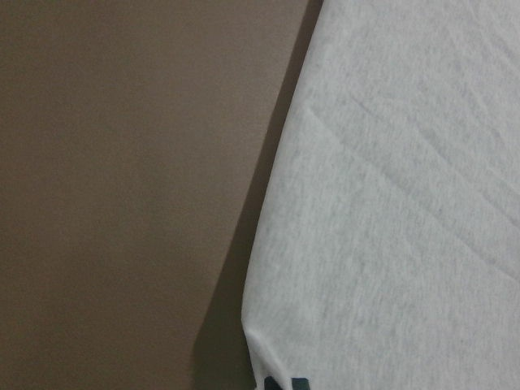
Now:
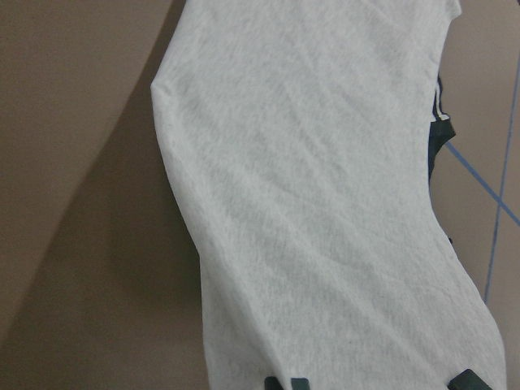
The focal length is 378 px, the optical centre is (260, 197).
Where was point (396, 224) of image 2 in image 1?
out of view
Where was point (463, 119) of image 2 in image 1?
out of view
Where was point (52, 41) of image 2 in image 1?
[193, 44]
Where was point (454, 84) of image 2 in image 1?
out of view
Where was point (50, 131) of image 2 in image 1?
[192, 155]
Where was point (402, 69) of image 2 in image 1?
out of view
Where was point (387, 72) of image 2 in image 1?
out of view
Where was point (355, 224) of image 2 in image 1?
out of view
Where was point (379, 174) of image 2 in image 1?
out of view
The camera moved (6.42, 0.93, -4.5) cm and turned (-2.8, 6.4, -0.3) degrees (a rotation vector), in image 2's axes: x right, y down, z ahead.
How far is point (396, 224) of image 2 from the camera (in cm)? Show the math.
In image 1: out of view, so can't triangulate
Estimated depth ~ 33.2 cm
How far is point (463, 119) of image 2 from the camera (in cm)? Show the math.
In image 1: out of view, so can't triangulate
Estimated depth ~ 48.8 cm
